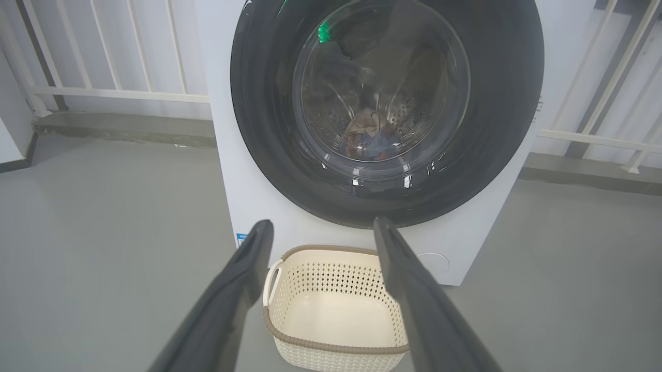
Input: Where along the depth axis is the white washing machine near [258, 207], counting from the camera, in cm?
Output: 55.0
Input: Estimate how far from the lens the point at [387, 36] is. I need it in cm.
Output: 40.3
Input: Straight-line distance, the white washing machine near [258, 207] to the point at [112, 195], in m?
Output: 0.699
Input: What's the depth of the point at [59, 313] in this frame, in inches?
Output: 19.5
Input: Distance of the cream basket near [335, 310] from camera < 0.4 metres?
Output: No
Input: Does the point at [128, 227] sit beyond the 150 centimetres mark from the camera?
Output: No
